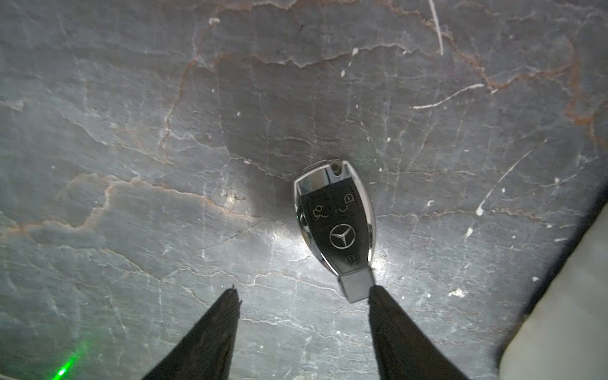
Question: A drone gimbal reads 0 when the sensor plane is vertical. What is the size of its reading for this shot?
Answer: About 72°.

